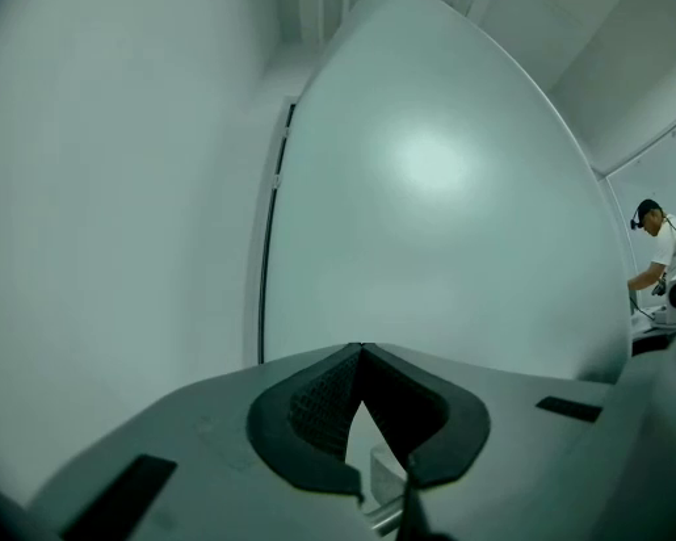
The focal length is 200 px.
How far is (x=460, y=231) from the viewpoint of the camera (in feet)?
2.752

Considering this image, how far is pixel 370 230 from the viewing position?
853mm

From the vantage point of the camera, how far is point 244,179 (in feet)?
2.850

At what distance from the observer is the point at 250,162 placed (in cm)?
88.2

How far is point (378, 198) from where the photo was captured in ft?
2.870

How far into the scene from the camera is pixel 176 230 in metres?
0.628

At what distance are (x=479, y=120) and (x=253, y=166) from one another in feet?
5.028

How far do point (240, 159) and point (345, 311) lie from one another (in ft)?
3.000

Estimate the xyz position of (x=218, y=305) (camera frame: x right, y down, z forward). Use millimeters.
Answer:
(-498, 153, 776)

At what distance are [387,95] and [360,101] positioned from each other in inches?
8.58

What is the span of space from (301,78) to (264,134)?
0.605 m

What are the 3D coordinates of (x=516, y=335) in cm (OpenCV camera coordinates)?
(88.1, 35.6, 76.3)

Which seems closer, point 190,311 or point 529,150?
point 190,311

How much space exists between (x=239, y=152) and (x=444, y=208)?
3.621 feet

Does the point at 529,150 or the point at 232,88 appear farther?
the point at 529,150

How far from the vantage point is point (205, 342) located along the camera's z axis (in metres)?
0.748

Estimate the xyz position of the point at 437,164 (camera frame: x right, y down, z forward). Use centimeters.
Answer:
(53.9, -57.0, 90.2)

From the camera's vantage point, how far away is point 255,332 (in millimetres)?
769

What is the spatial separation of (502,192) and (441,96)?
847mm

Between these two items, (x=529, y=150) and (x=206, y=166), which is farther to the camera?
(x=529, y=150)

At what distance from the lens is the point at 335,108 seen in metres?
0.959
